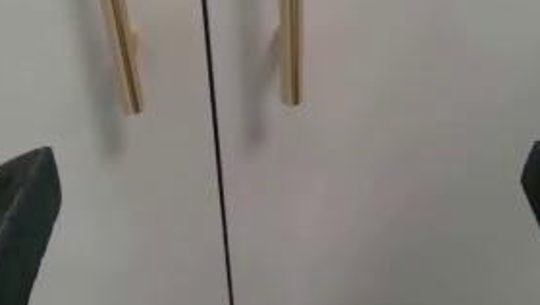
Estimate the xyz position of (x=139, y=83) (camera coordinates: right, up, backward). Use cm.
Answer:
(-6.3, 3.3, -30.5)

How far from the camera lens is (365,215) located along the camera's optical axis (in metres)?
0.396

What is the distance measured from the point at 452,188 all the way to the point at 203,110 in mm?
166

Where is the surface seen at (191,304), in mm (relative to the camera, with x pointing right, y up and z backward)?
(-54, -105, -430)

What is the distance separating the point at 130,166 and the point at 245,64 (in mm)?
88

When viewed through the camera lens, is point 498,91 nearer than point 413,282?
Yes

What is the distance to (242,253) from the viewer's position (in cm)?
40.3

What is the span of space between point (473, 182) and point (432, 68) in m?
0.094

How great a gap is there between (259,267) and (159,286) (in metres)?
0.068

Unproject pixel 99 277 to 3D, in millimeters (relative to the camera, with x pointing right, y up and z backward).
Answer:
(-110, -80, -398)

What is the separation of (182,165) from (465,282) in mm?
237

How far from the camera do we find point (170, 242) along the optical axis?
0.387 meters

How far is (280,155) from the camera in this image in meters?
0.354

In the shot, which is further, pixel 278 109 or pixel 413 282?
pixel 413 282

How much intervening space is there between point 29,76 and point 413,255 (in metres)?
0.271

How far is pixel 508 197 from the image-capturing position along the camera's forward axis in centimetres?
40.4

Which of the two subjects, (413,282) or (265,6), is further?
(413,282)

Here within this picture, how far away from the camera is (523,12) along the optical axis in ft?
1.044

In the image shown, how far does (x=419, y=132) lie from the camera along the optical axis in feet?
1.176

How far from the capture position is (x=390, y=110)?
345 millimetres

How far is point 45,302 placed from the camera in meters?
0.406
